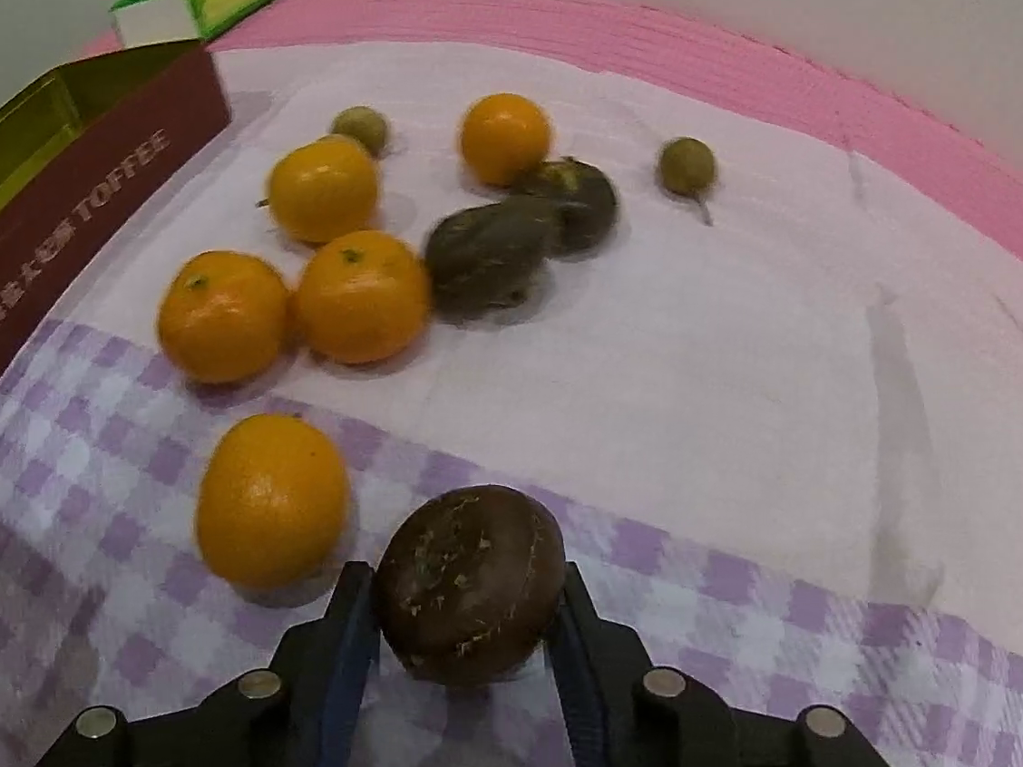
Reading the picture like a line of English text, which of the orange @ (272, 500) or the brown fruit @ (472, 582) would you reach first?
the orange

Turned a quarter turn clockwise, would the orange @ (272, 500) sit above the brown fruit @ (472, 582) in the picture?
yes

